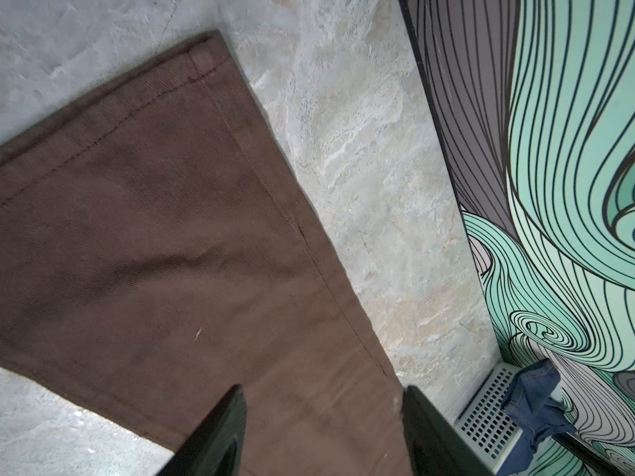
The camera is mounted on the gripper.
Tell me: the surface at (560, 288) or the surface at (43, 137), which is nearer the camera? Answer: The surface at (43, 137).
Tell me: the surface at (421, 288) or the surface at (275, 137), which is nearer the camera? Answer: The surface at (275, 137).
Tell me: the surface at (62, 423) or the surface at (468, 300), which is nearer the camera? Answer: The surface at (62, 423).
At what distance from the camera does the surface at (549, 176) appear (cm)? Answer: 27.2 centimeters.
